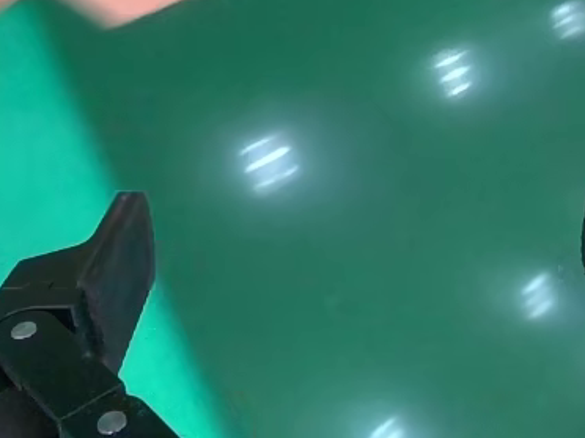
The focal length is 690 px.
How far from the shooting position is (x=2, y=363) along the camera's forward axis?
0.097 m

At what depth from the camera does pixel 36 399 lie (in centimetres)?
8.9

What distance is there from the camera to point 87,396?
0.089 m

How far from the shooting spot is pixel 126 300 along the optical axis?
13.6 cm

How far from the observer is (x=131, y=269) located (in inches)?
5.42

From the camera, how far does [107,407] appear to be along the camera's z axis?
8.7 centimetres

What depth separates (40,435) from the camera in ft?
0.347
